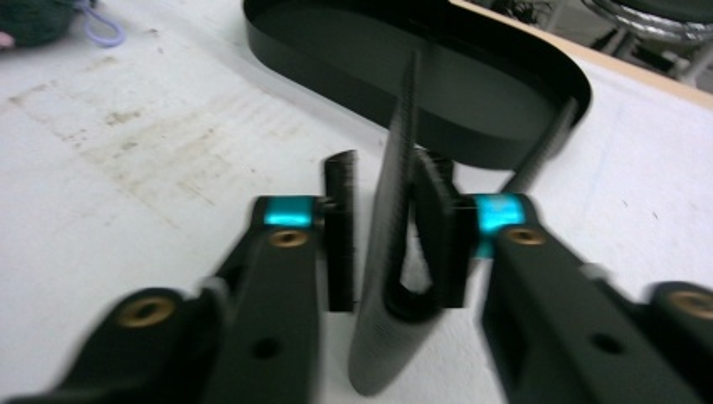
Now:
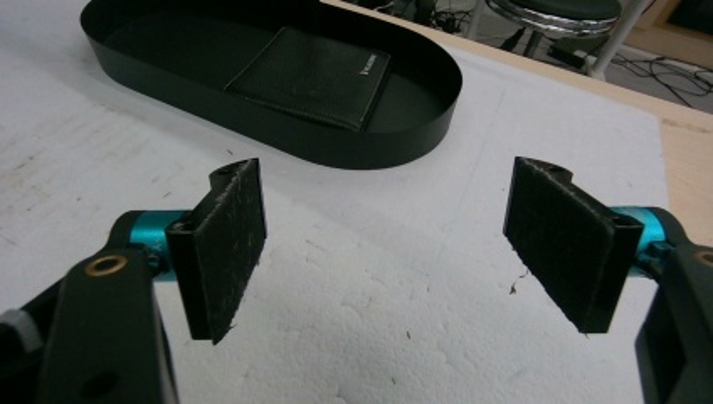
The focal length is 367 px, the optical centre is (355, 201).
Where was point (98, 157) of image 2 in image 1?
[262, 135]
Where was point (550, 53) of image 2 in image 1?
[635, 53]
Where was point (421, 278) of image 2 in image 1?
hidden
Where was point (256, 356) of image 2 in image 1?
hidden
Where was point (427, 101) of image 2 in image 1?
[546, 109]
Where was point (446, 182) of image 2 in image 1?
[569, 190]
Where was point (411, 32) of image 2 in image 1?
[537, 39]
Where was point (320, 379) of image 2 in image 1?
[471, 349]
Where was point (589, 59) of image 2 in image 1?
[680, 63]
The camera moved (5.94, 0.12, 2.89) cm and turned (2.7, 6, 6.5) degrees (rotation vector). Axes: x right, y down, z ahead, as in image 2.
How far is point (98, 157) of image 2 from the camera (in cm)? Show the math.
Match in image 1: (262, 135)
Lens distortion: small
Without the rotation = (262, 135) rotated by (-2.7, -6, -6.5) degrees = (215, 164)
Shift in x = 215 - 98 = 117 px
Pixels from centre = 215 - 355 = -140 px
Depth = (focal length * move right - pixels from centre * move ahead) / shift = (367 * 5.94 - (-140) * 2.89) / 117 = (2179.98 - (-404.6)) / 117 = 2584.58 / 117 = 22.1 cm
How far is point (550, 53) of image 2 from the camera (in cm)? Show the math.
Match in image 1: (635, 53)
Lens distortion: small
Without the rotation = (635, 53) rotated by (-2.7, -6, -6.5) degrees = (559, 56)
Shift in x = 559 - 550 = 9 px, too small to triangulate
Estimated depth: about 181.2 cm
